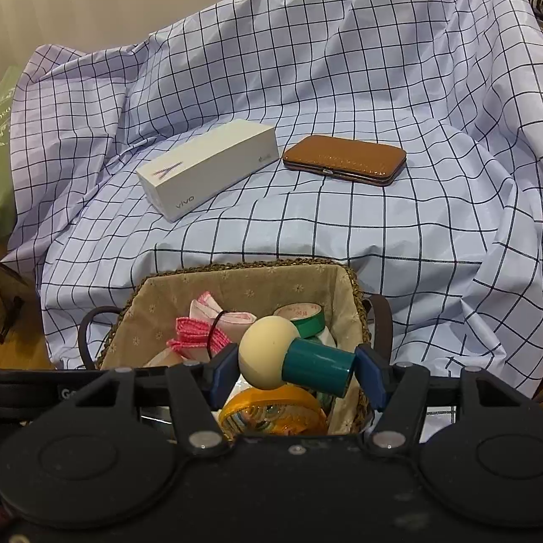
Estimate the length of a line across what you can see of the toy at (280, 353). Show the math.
Physical size ≈ 4.7 cm
Edge pixels: (239, 349), (353, 361)
Size in the image = √((353 - 239)² + (361 - 349)²) = 115 px
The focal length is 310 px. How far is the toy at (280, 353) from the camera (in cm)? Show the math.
Depth = focal length · physical size / size in the image = 310 · 4.7 / 115 = 12.7 cm
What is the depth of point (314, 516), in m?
0.04
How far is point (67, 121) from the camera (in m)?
0.44
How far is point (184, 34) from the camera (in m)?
0.45
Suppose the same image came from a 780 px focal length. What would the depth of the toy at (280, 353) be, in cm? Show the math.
Depth = focal length · physical size / size in the image = 780 · 4.7 / 115 = 31.9 cm
